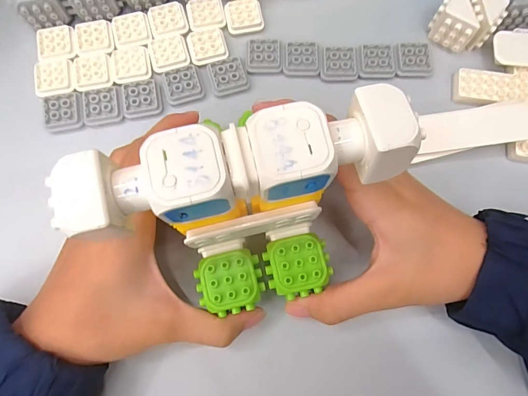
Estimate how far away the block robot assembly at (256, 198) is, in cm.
17.2
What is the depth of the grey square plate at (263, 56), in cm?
27.6
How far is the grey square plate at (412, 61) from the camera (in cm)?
27.6
